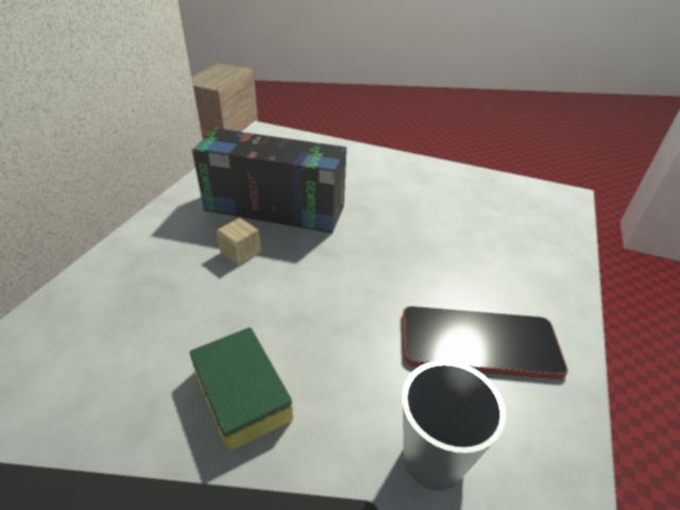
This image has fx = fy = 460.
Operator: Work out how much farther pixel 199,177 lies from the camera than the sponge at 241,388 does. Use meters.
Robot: ~0.199 meters
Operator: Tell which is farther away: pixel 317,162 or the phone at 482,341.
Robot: Pixel 317,162
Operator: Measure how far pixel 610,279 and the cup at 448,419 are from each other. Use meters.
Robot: ~1.816 meters
